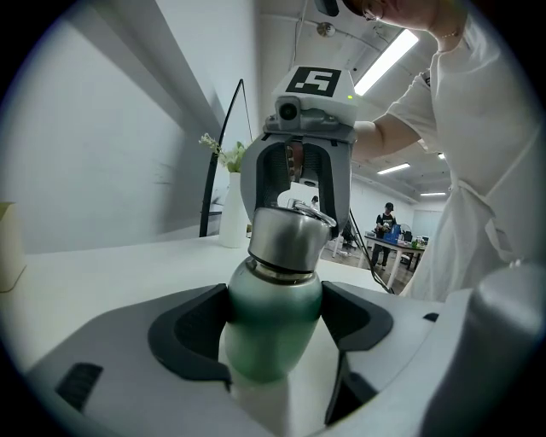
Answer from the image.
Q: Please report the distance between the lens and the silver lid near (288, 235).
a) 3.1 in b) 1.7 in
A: a
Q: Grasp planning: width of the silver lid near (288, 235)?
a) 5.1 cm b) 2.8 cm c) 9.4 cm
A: a
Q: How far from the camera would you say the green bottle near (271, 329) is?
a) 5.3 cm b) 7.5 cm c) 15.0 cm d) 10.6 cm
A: b
